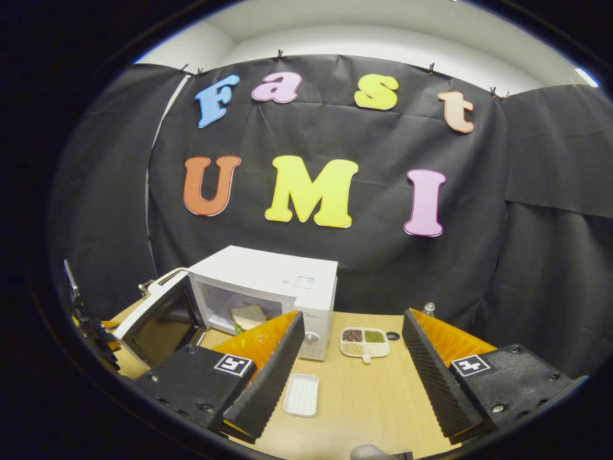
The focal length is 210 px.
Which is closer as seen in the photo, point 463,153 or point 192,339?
point 192,339

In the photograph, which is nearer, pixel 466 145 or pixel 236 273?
pixel 236 273

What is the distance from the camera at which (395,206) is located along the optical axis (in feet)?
2.43

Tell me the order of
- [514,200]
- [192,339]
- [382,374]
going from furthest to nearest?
[514,200], [192,339], [382,374]

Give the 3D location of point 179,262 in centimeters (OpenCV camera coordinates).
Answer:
(-72.0, 19.2, 96.6)

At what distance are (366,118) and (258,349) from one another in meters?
0.90

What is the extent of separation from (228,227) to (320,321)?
25.57 inches

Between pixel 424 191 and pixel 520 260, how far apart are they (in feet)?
1.85

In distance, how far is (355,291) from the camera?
0.83 m

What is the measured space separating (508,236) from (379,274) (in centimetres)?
65.4

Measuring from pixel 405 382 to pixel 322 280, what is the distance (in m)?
0.41

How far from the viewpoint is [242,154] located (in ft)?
2.62

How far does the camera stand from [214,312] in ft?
1.86

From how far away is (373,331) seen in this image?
605 mm

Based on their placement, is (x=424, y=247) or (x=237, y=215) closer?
(x=424, y=247)

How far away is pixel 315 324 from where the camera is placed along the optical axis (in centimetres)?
40.9

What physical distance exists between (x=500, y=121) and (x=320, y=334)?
50.86 inches

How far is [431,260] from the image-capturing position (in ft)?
2.41

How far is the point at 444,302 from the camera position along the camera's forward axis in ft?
2.42

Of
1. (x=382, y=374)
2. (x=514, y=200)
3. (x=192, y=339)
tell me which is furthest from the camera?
(x=514, y=200)

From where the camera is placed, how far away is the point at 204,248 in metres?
0.92

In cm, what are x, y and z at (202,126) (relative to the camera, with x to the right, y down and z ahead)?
(-54.2, -56.2, 79.2)

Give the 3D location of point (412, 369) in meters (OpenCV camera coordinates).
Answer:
(0.272, 0.454, 0.394)
